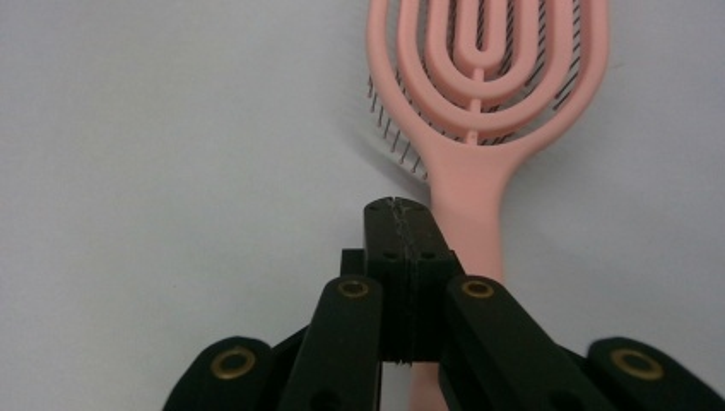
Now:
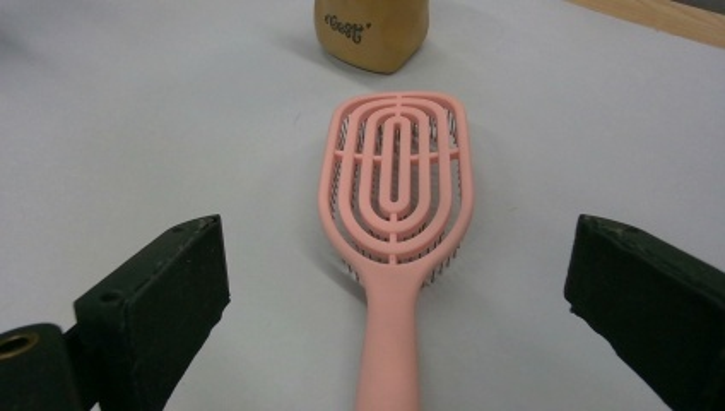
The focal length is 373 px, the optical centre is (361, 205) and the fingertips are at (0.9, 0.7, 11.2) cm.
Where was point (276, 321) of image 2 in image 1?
[290, 214]
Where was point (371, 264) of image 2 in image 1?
[442, 141]
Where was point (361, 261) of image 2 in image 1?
[428, 134]
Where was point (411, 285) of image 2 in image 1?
[499, 175]
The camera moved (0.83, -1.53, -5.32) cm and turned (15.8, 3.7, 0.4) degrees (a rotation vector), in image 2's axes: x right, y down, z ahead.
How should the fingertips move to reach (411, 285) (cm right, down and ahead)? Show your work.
Same point in image 1: (499, 175)
Lens distortion: small
With the camera's turn undone = (499, 175) rotated by (-15.8, -3.7, -0.4) degrees = (474, 278)
Disparity in x = 474 - 411 = 63 px
Pixels from centre = 474 - 361 = 113 px
Depth = (focal length * move right - pixels from centre * move ahead) / disparity = (373 * 0.83 - 113 * (-5.32)) / 63 = (309.59 - (-601.16)) / 63 = 910.75 / 63 = 14.5 cm
Right of the camera = (x - centre x) * depth / focal length = (411 - 361) * 14.5 / 373 = 1.9 cm
Down from the camera = (y - centre y) * depth / focal length = (285 - 205) * 14.5 / 373 = 3.1 cm
From the fingertips = (right, down, depth) - fingertips = (1.9, 3.1, 14.5) - (0.9, 0.7, 11.2) = (1.0, 2.4, 3.3) cm
Is that point where the fingertips would close? no
